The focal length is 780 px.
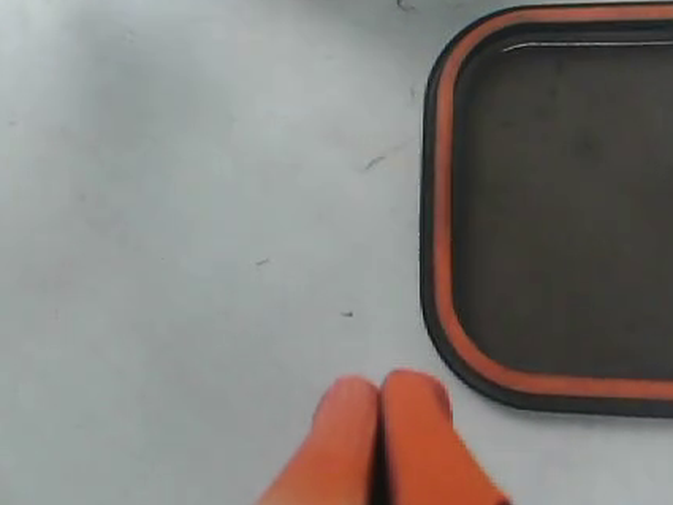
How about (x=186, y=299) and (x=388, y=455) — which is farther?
(x=186, y=299)

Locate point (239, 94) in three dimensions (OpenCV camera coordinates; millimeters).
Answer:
(-39, -64, 318)

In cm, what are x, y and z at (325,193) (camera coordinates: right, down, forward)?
(-0.4, -2.3, 30.3)

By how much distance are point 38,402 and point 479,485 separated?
252 mm

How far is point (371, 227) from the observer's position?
0.297 metres

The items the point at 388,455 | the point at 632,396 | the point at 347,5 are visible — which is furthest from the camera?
the point at 347,5

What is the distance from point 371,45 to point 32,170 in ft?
0.478

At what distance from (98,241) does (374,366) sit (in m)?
0.119

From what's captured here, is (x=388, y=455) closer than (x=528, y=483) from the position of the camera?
Yes

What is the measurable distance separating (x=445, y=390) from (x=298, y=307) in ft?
0.205

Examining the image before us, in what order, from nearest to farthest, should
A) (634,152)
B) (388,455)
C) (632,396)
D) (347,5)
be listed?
(388,455) → (632,396) → (634,152) → (347,5)

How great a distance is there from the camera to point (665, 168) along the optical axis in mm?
283

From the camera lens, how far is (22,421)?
0.301 m

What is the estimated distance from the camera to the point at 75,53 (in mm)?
333

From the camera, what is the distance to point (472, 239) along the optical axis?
288 mm

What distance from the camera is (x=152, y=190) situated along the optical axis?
1.030 feet

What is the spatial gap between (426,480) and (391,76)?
24.3 cm

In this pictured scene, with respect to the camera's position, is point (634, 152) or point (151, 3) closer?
point (634, 152)

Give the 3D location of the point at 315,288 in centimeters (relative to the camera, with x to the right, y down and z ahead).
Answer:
(-0.8, 1.4, 29.5)

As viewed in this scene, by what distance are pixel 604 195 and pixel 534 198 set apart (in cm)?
2.6

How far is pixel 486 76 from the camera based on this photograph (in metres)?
0.301

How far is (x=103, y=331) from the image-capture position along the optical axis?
11.97 inches

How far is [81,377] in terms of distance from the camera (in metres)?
0.301
